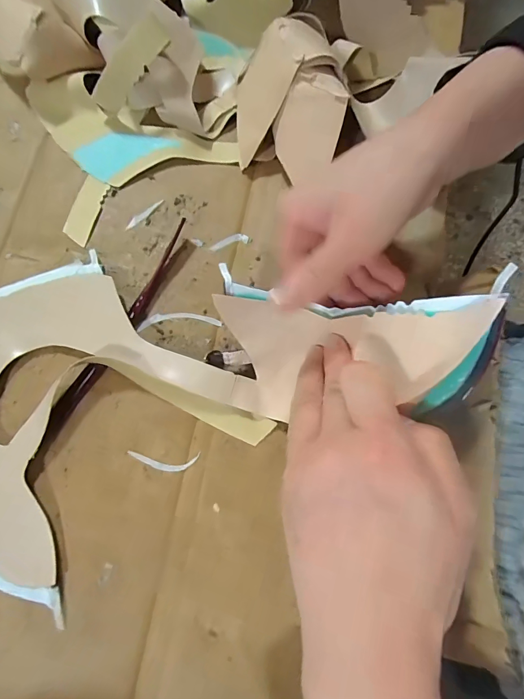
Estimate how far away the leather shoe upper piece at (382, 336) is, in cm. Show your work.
Edges: (213, 300), (507, 300)
Physical span ≈ 15.5 cm
Apparent span = 507 − 213 = 294 px
Focal length ≈ 380 px
Distance = focal length × physical span / apparent span = 380 × 15.5 / 294 = 20.0 cm
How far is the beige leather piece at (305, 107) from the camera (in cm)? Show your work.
Edges: (284, 16), (244, 169)
Physical span ≈ 11.0 cm
Apparent span = √((284 − 244)² + (169 − 16)²) = 158 px
Distance = focal length × physical span / apparent span = 380 × 11.0 / 158 = 26.5 cm
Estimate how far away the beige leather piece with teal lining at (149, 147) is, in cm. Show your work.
Edges: (52, 80), (234, 163)
Physical span ≈ 14.6 cm
Apparent span = √((234 − 52)² + (163 − 80)²) = 200 px
Distance = focal length × physical span / apparent span = 380 × 14.6 / 200 = 27.7 cm
